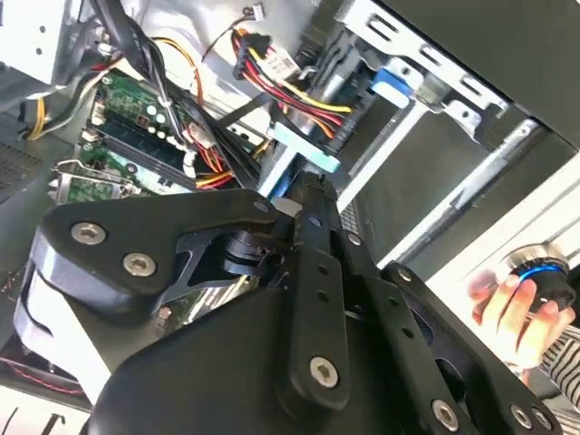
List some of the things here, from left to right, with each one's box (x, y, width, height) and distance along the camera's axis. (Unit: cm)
1. green circuit board: [66, 147, 72, 55]; 37.0 cm
2. black cable bundle: [91, 0, 94, 143]; 22.5 cm
3. green circuit board: [102, 71, 86, 61]; 31.4 cm
4. black cable bundle: [180, 98, 80, 91]; 27.1 cm
5. metal drive bracket: [336, 0, 172, 110]; 13.6 cm
6. blue plastic latch: [371, 69, 42, 40]; 15.4 cm

